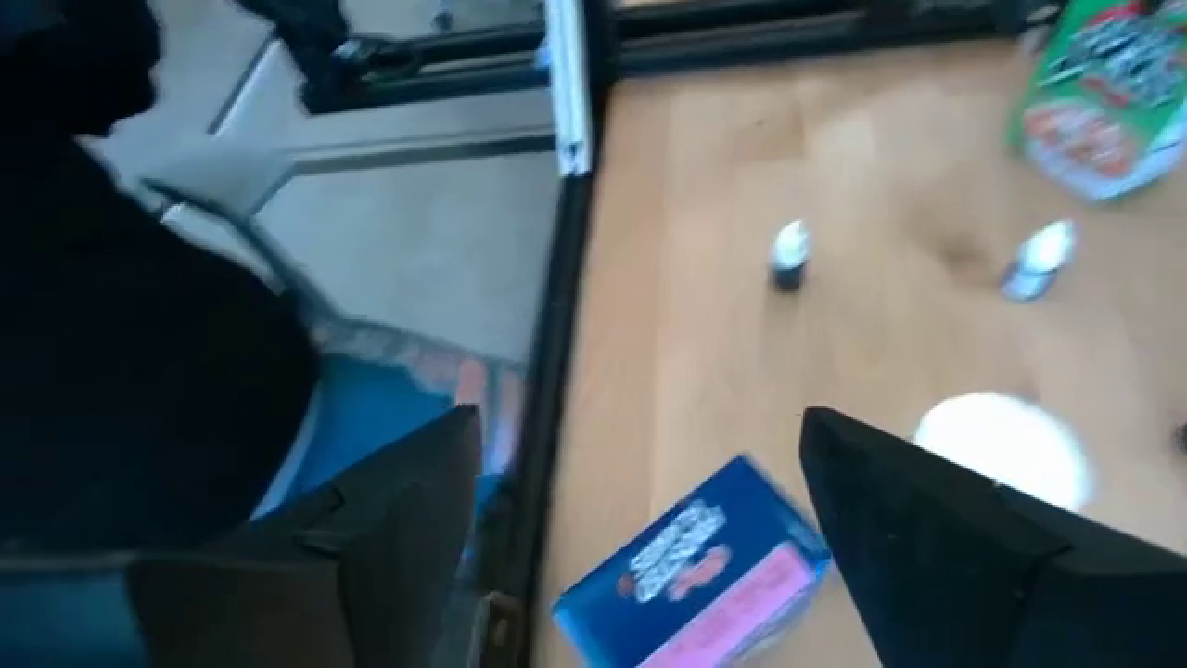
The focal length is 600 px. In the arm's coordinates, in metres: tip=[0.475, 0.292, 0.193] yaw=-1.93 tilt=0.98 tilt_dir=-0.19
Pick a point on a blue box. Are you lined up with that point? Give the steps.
Blue box: at (696, 576)
Spot straight below the gripper: (693, 543)
Offset right in the image ≈ 0.000 m
Offset up in the image ≈ -0.009 m
Image right, in the arm's axes = (cos(yaw), sin(yaw)) = (cos(-1.93), sin(-1.93)) = (-0.352, -0.936)
Image up, in the arm's axes = (-sin(yaw), cos(yaw)) = (0.936, -0.352)
Move = offset right × image right + offset up × image up = 0.000 × (-0.352, -0.936) + (-0.009) × (0.936, -0.352) = (-0.008, 0.003) m
Goal = tip + move = (0.475, 0.292) + (-0.008, 0.003) = (0.467, 0.295) m
Distance to move = √((-0.008)² + 0.003²) = 0.009 m
Lined up (within 0.02 m)? 0.009 < 0.02, so yes
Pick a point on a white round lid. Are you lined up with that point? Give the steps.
White round lid: at (1004, 446)
Spot straight below the gripper: (693, 543)
Offset right in the image ≈ 0.096 m
Offset up in the image ≈ 0.029 m
Image right, in the arm's axes = (cos(yaw), sin(yaw)) = (cos(-1.93), sin(-1.93)) = (-0.352, -0.936)
Image up, in the arm's axes = (-sin(yaw), cos(yaw)) = (0.936, -0.352)
Move = offset right × image right + offset up × image up = 0.096 × (-0.352, -0.936) + 0.029 × (0.936, -0.352) = (-0.007, -0.100) m
Goal = tip + move = (0.475, 0.292) + (-0.007, -0.100) = (0.468, 0.192) m
Distance to move = √((-0.007)² + (-0.100)²) = 0.100 m
Lined up (within 0.02 m)? 0.100 ≥ 0.02, so no
